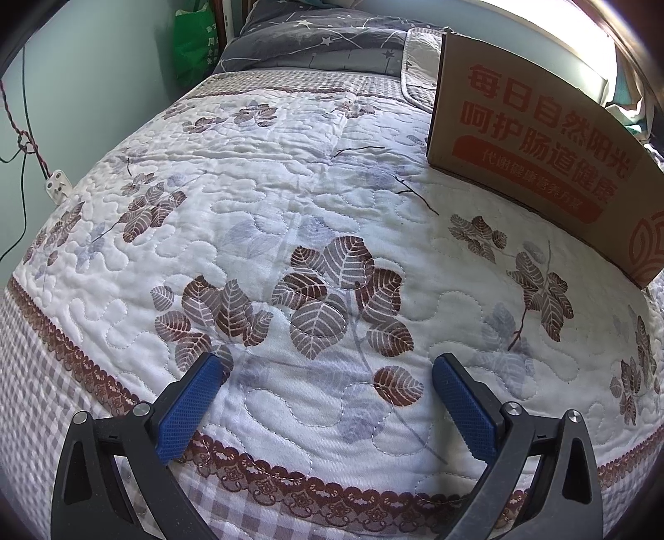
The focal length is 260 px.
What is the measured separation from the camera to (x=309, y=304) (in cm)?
12.3

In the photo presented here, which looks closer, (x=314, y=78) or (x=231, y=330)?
(x=231, y=330)

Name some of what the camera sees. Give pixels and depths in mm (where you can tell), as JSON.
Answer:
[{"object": "leaf-patterned quilt", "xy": [291, 233], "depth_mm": 149}, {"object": "box", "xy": [539, 137]}]

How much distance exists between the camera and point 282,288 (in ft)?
0.423

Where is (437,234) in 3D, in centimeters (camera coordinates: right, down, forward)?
(7.1, -3.0, 14.9)

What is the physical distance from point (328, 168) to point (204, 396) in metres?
0.178

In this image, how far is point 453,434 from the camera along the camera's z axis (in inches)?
3.39

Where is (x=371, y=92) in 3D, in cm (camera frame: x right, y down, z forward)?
(7.6, -31.0, 32.9)

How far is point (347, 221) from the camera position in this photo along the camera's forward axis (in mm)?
154

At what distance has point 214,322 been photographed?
0.118 m

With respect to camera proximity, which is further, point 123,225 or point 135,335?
point 123,225

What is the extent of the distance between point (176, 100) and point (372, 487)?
123.6 centimetres

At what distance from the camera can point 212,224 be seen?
0.512ft

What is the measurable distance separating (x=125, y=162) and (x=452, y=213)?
0.361 metres

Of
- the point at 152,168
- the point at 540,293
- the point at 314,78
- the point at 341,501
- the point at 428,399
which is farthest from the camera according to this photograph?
the point at 314,78

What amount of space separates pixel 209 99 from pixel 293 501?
51.8 cm

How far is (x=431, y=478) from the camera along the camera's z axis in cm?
7.6

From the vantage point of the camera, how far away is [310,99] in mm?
303
